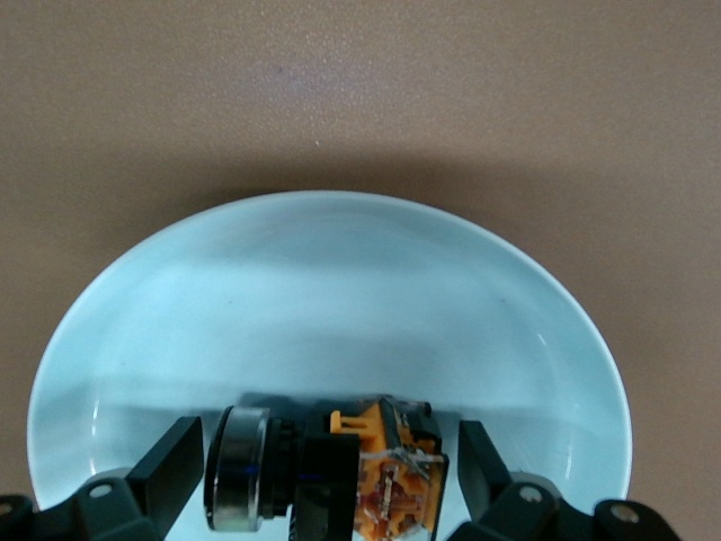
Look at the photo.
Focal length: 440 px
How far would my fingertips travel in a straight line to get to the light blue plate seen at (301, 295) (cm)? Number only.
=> 6
